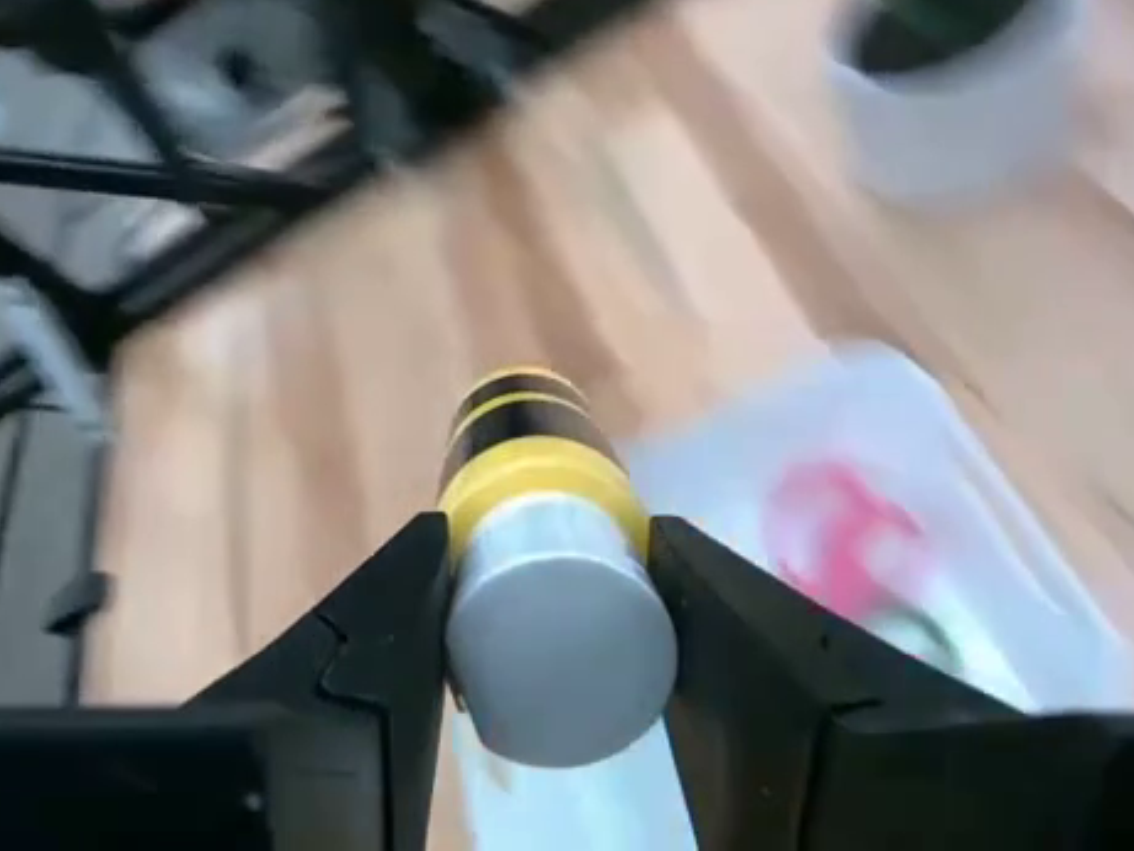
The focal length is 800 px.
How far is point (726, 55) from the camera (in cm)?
51.2
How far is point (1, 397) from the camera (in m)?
0.760
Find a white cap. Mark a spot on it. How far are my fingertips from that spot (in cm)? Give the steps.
Where the fingertips would meet: at (550, 550), depth ~ 10.9 cm
White cap: at (557, 630), depth ~ 8.7 cm
Forward = object depth - fingertip depth = 8.7 - 10.9 = -2.2 cm
Right of the fingertips ~ -0.1 cm
Down from the fingertips ~ 0.5 cm
Total distance = sqrt(forward**2 + right**2 + down**2) = sqrt((-2.2)**2 + (-0.1)**2 + 0.5**2) = 2.3 cm
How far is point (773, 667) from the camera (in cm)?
6.6
